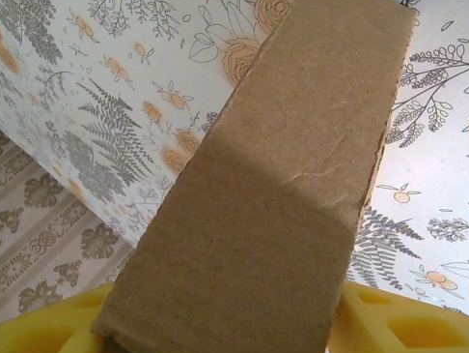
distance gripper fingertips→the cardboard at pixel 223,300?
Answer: 2.5 cm.
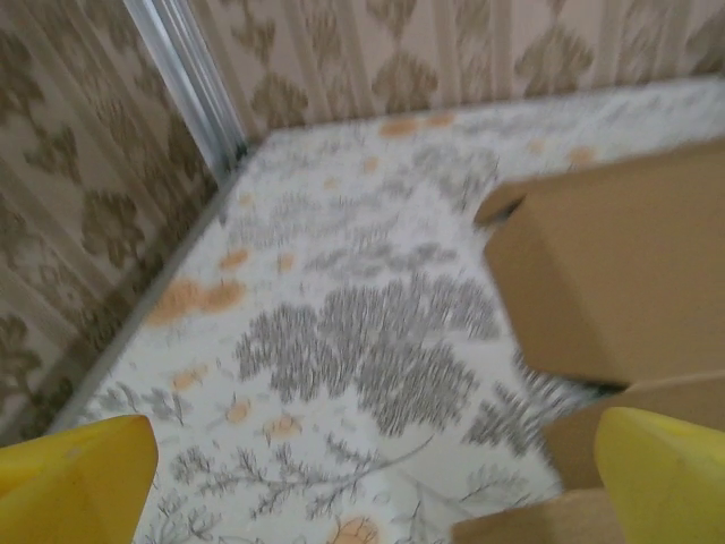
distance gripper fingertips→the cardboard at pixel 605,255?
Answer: 19.2 cm.
